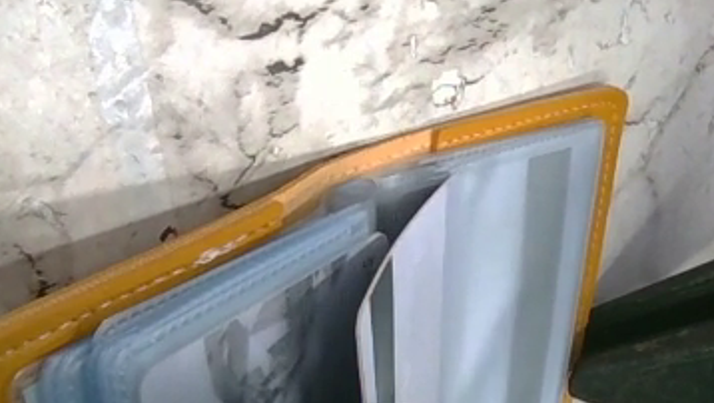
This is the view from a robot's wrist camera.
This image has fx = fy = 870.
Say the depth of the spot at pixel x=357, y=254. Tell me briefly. I'd estimate 14.7 centimeters.
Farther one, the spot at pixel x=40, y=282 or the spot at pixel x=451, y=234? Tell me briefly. The spot at pixel x=451, y=234 is further.
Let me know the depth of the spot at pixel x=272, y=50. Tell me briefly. The depth is 13.5 centimeters.
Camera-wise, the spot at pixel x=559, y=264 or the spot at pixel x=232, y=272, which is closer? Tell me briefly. The spot at pixel x=232, y=272.
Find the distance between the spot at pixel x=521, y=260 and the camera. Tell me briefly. It's roughly 18.6 centimeters from the lens.
